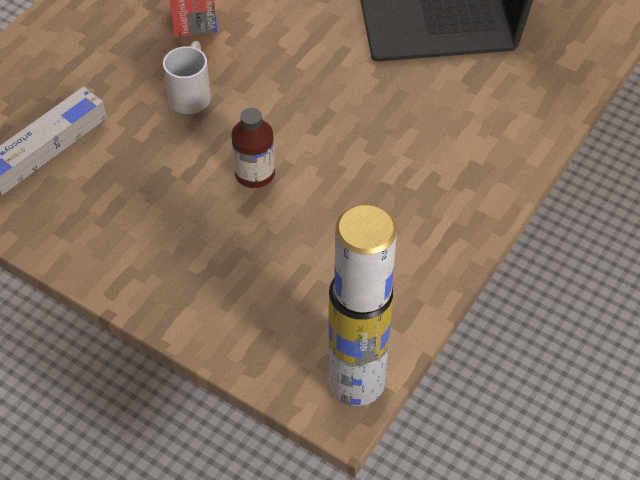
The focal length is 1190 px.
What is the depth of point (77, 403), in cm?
221.5
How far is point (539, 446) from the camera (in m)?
2.164
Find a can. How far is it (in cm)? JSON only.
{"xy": [364, 257], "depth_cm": 126.4}
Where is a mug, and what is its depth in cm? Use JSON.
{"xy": [187, 79], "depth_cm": 176.7}
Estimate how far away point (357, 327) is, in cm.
137.0
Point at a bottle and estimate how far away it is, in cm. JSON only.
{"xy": [253, 150], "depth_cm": 167.5}
